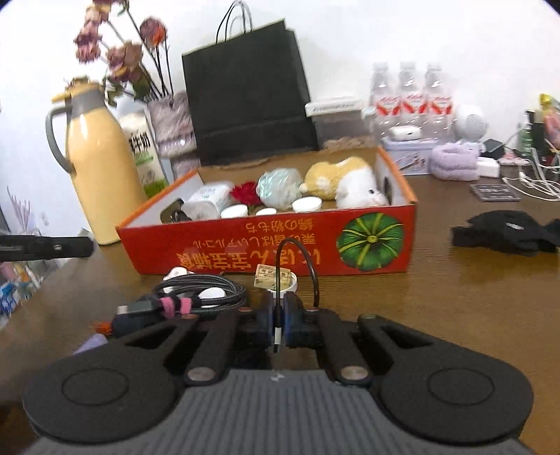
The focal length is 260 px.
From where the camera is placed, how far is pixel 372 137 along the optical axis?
44.9cm

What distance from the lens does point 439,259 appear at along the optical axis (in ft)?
0.746

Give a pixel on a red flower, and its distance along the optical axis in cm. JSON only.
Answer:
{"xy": [245, 193], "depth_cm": 40.8}

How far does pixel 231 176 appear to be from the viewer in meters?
0.446

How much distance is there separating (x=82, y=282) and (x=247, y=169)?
337mm

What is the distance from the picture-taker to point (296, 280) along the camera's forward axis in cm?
24.2

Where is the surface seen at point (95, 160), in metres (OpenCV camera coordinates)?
(-0.321, -0.128, 0.359)

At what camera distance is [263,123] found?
19.01 inches

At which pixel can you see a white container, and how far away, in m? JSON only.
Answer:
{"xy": [210, 200], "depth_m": 0.380}

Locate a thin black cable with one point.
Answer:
(315, 282)

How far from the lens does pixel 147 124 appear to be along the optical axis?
1.713ft

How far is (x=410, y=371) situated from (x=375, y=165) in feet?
1.231

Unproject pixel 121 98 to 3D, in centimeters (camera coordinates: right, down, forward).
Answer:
(-40.4, -34.6, 51.1)

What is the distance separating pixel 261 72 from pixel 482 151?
50.1cm

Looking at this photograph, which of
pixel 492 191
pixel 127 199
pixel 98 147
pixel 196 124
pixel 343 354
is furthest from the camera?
pixel 196 124

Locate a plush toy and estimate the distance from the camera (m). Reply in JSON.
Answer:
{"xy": [347, 182], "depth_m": 0.328}

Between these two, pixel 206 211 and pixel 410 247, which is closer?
pixel 410 247

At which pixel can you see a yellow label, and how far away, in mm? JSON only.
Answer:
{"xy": [266, 277], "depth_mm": 231}

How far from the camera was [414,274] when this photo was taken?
0.219 metres

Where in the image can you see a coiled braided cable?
(210, 289)

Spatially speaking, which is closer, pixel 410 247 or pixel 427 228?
pixel 410 247

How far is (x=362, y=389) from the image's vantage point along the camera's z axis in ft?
0.161

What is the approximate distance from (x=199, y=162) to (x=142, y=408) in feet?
1.997
